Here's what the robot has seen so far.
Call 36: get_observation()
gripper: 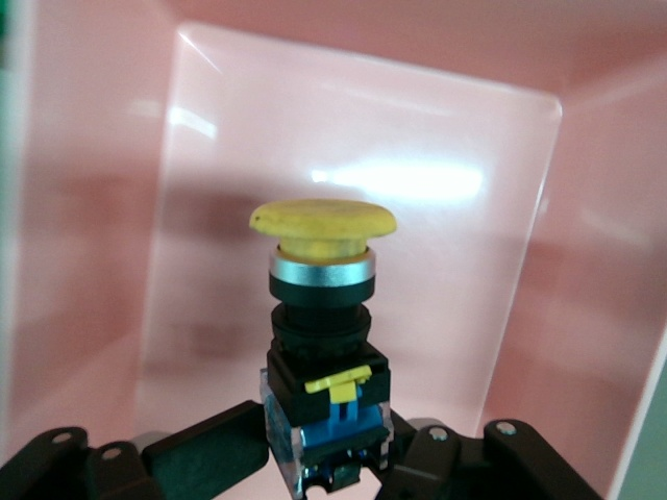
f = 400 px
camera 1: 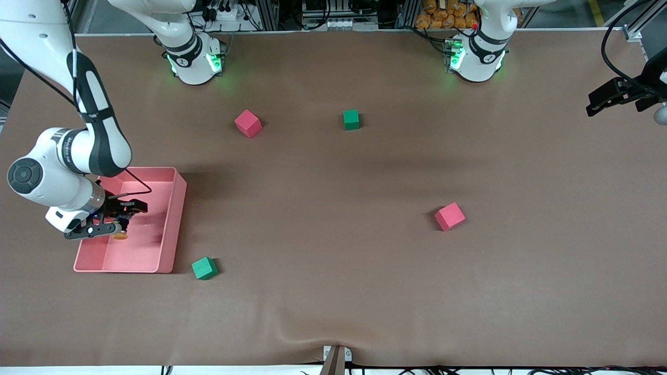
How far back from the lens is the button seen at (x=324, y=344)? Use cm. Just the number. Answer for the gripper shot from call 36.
11.4

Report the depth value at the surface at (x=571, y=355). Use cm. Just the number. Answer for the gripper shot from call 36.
18.0

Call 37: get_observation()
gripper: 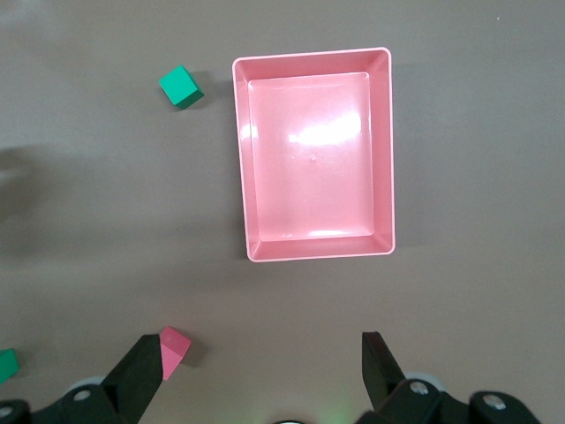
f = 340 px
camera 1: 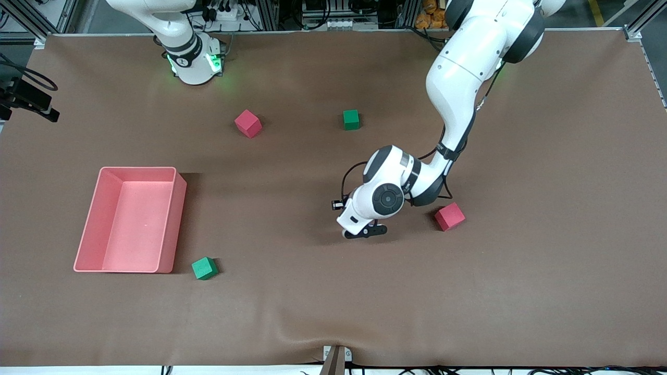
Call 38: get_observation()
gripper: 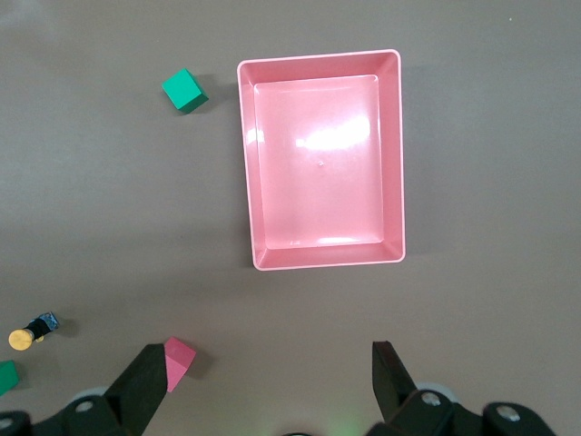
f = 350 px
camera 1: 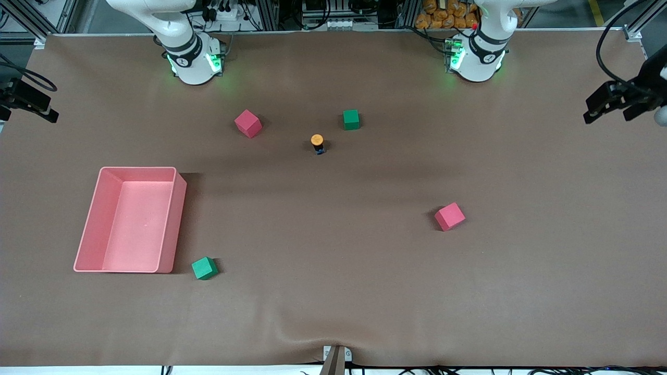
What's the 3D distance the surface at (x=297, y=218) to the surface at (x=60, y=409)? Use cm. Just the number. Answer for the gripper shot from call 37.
55.8

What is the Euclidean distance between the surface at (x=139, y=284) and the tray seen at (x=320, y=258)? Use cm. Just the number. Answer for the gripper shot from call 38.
35.4

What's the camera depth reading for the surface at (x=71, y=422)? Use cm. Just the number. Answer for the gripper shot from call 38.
9.6

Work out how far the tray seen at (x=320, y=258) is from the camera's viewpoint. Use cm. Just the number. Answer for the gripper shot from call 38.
59.7

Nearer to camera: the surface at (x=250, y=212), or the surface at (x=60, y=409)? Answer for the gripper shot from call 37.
surface at (x=60, y=409)

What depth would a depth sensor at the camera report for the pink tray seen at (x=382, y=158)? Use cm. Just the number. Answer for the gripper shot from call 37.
57.3

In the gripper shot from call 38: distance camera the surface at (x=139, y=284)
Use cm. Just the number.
67.0

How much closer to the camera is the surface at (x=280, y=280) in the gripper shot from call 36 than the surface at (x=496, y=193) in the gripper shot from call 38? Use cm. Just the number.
51.0

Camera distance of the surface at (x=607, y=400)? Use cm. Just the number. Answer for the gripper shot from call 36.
15.8

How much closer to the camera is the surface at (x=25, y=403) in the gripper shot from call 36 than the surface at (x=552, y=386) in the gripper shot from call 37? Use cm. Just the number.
51.5

